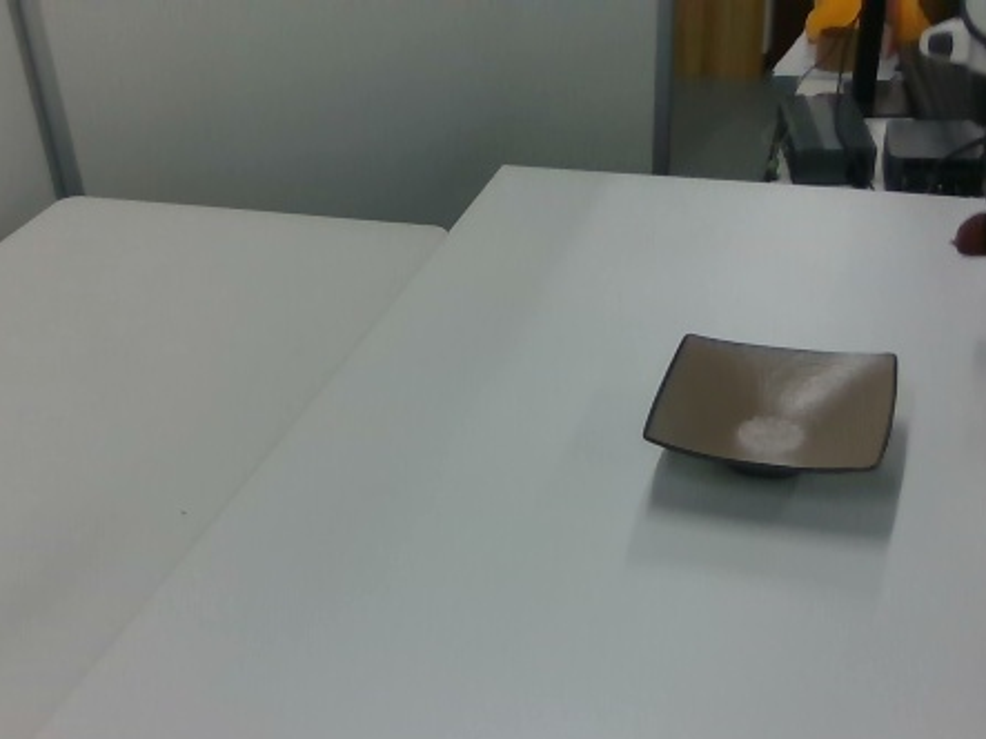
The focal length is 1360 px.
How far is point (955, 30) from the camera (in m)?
1.266
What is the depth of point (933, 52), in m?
1.302
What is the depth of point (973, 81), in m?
1.278
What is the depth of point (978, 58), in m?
1.250
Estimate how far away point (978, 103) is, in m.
1.278
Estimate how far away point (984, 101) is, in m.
1.271
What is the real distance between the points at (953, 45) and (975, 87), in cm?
4.5
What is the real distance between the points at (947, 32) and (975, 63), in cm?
4.8
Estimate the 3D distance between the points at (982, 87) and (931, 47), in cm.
7.0
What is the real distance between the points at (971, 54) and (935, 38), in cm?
5.0
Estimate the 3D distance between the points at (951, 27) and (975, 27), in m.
0.151
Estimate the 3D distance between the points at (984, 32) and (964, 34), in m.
0.141
